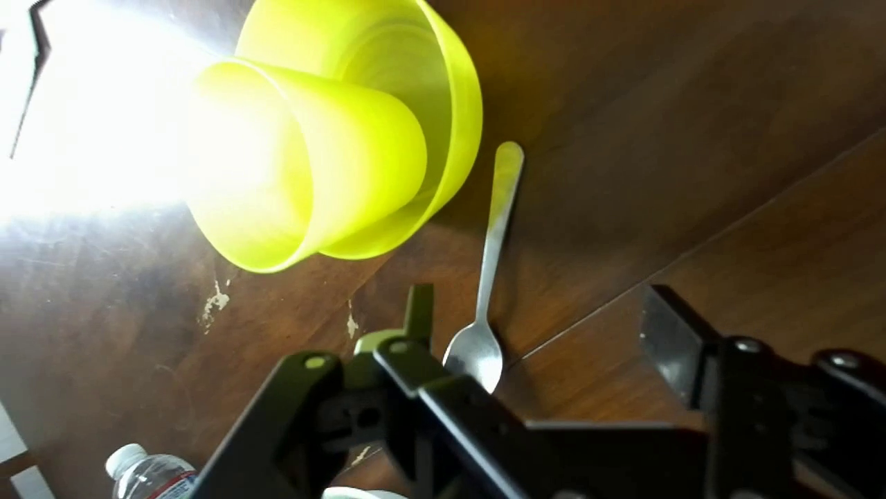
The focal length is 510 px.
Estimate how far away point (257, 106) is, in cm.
21.1
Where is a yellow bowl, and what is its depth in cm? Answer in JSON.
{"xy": [376, 44], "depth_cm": 24.5}
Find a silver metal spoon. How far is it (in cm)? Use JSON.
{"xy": [472, 357], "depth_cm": 25.6}
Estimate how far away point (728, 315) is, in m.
0.19
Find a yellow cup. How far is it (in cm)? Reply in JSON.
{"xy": [315, 175], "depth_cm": 16.5}
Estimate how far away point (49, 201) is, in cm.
46.1
